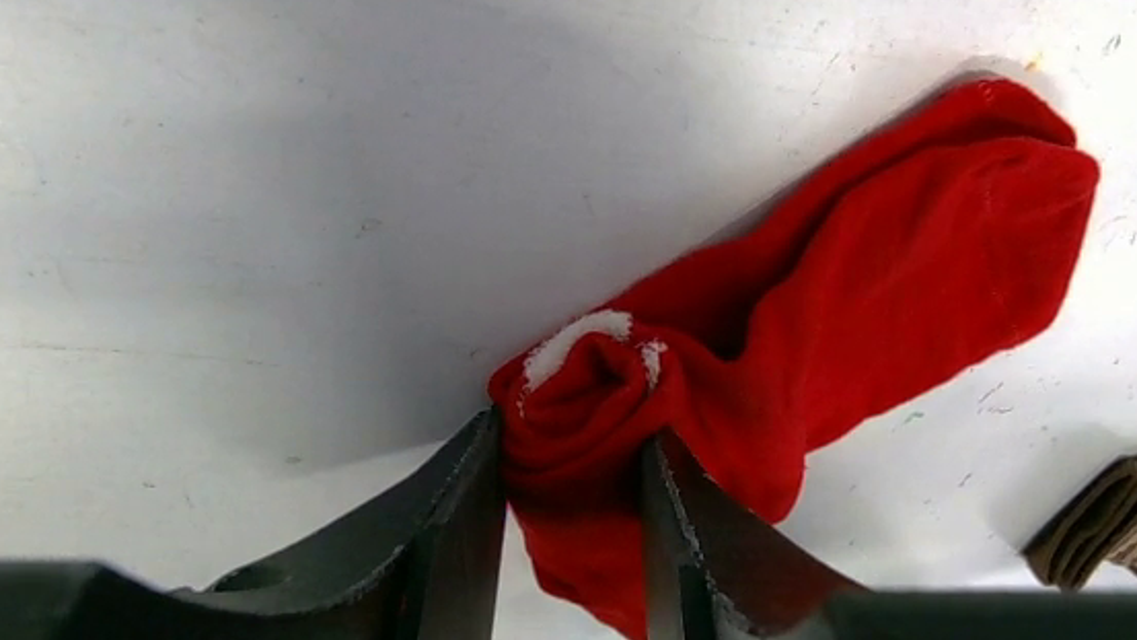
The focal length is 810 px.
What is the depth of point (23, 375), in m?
0.11
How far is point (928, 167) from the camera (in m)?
0.14
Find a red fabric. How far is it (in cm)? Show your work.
Position in the image: (922, 254)
Edge pixels: (527, 541), (1061, 119)
Apparent span = √((1061 - 527)² + (541 - 119)²) = 681 px
Real span ≈ 12.8 cm
Depth = focal length × real span / apparent span = 810 × 12.8 / 681 = 15.2 cm
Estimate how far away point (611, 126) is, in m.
0.12
